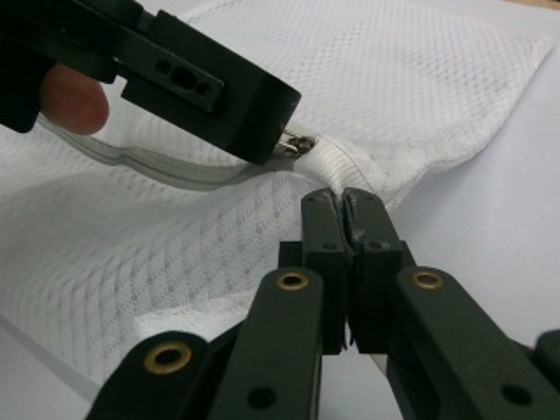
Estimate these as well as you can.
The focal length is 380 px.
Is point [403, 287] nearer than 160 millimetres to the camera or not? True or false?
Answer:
true
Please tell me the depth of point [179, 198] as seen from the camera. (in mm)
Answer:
about 200 millimetres
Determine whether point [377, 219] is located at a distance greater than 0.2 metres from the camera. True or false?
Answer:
false
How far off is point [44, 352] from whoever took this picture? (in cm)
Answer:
about 15.2 centimetres
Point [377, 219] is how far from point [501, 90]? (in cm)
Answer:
about 21.1 centimetres
